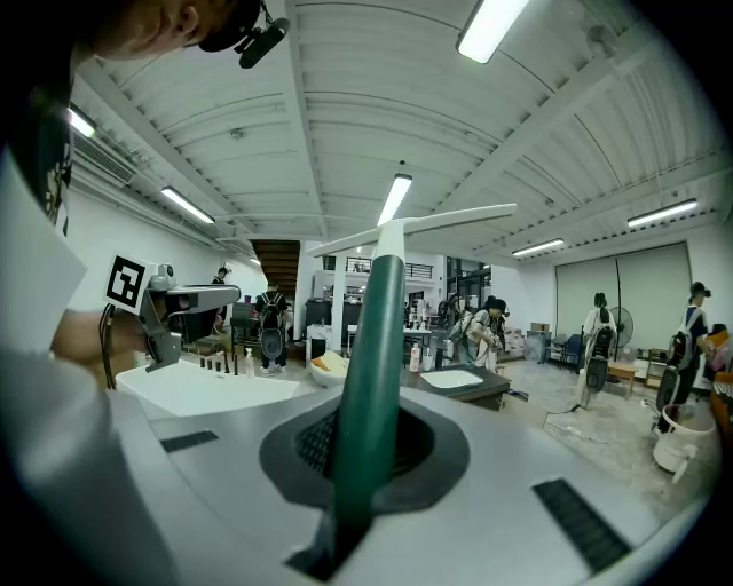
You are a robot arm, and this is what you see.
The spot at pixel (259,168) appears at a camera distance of 170.9 centimeters.
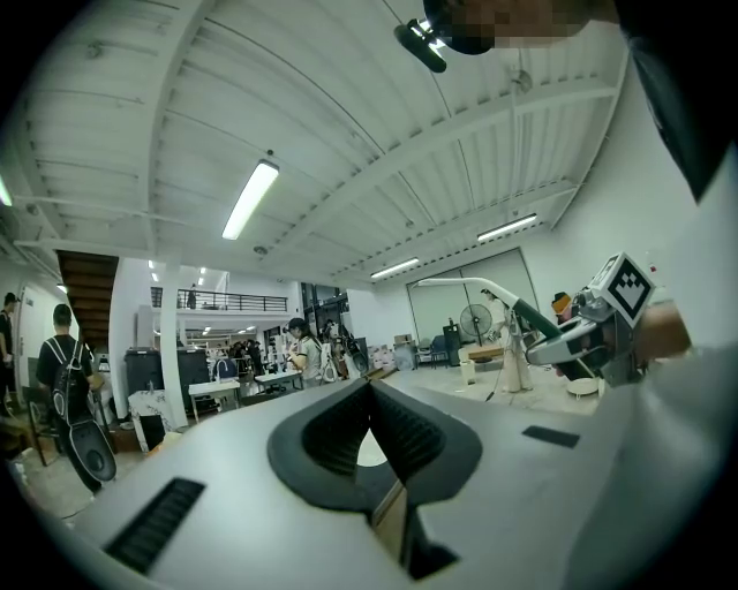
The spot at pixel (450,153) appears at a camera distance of 149.9 centimeters.
